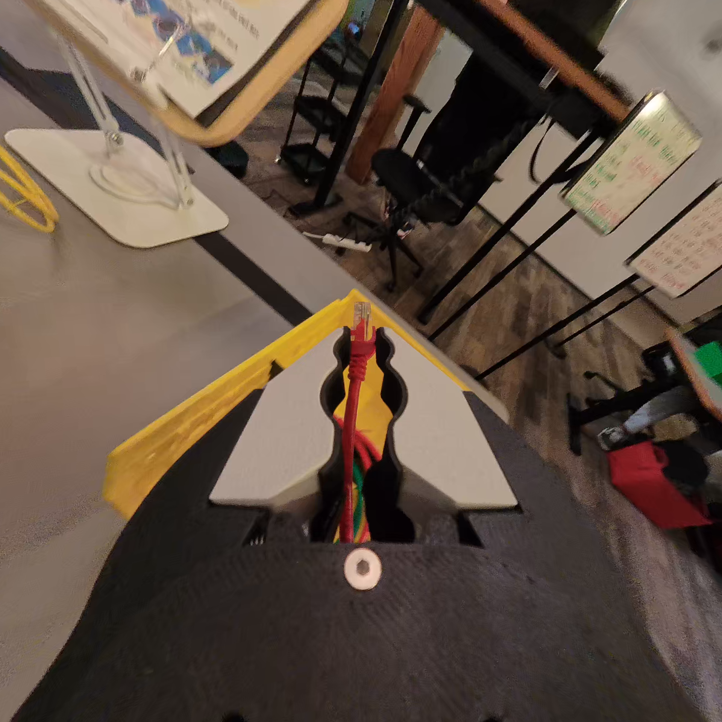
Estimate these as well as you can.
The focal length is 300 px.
Measured from the camera, the chair at x=410, y=187 is 5.2 ft away.
Relative to the camera, the yellow bin at x=219, y=394 sits at a depth of 0.8 ft.
The depth gap between point x=484, y=32 and the farther point x=622, y=402 is 2.4 ft.
The distance from the chair at x=410, y=187 to the yellow bin at x=219, y=394 is 5.5 ft.
Point x=417, y=23 sits 6.2 ft from the camera.
Between point x=175, y=474 and point x=616, y=50, the one more in the foreground is point x=175, y=474.
